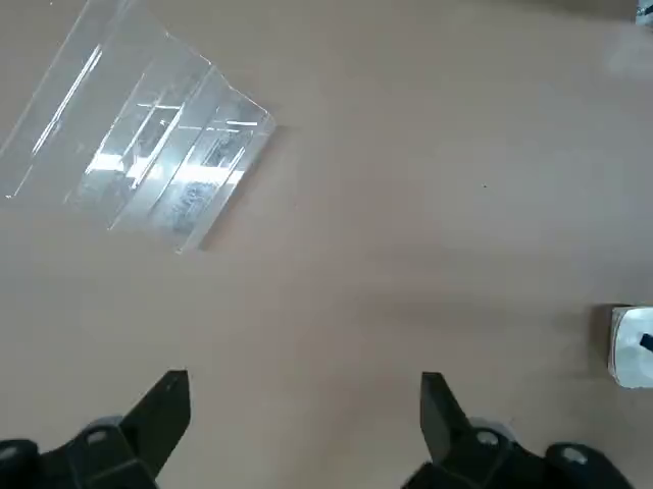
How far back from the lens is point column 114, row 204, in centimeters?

About 50.9 centimeters

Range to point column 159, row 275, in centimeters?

About 63.5 centimeters

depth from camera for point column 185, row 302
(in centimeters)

About 64.0 centimeters

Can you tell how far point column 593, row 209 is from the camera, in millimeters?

About 633 millimeters

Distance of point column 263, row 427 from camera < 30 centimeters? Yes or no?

No

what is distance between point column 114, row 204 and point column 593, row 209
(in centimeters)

About 71.5 centimeters

